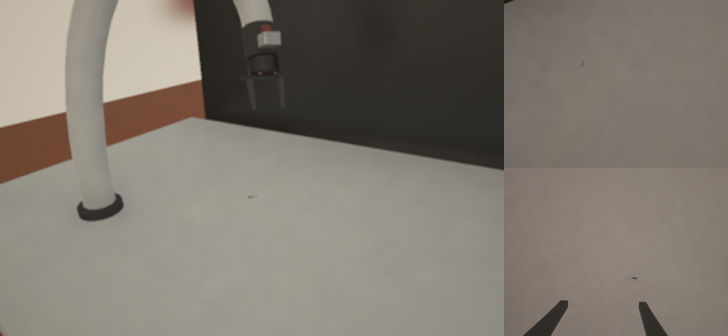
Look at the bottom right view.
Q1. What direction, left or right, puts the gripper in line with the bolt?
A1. right

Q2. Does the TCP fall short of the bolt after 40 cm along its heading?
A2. Nope.

